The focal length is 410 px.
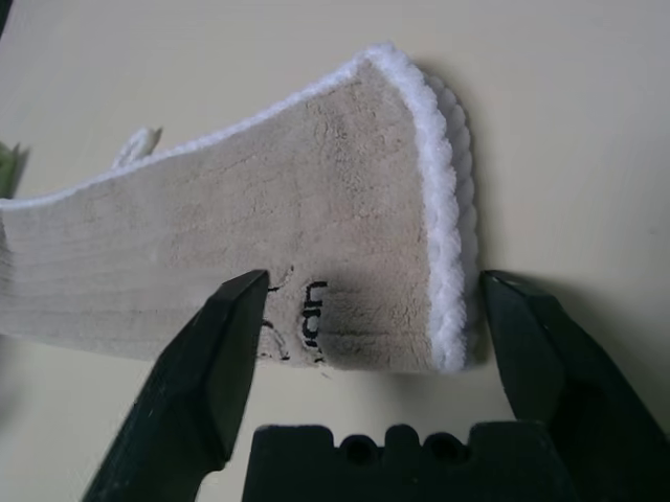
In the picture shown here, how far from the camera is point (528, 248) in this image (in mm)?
121

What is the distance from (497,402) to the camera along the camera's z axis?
0.379 feet

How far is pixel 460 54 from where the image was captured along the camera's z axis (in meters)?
0.152

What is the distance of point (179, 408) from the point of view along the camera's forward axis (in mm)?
74

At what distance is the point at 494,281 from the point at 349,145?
0.242 feet

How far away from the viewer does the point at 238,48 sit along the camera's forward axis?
244 millimetres

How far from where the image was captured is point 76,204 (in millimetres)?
279

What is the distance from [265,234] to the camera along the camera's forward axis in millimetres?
175

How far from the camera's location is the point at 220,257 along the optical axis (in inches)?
7.50

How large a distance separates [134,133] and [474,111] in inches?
9.70

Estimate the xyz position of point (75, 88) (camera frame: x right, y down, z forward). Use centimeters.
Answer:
(-25.8, -16.4, 40.7)

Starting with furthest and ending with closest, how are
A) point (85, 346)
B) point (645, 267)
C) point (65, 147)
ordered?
point (65, 147) > point (85, 346) > point (645, 267)

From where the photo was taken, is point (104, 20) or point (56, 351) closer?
point (56, 351)

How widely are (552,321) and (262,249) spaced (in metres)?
0.116

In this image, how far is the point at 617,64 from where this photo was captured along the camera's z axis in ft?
0.393

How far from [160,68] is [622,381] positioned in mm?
329

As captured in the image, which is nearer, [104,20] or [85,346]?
[85,346]

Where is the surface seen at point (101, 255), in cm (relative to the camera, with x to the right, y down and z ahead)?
(-14.6, 0.3, 25.7)

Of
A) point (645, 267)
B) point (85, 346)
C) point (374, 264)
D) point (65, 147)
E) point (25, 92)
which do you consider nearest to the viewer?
point (645, 267)

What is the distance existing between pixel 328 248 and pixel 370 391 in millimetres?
53

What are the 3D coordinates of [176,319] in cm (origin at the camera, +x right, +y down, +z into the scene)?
(-7.6, 3.3, 19.9)

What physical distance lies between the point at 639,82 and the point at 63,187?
1.297 ft

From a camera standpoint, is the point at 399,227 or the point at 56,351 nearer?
the point at 399,227
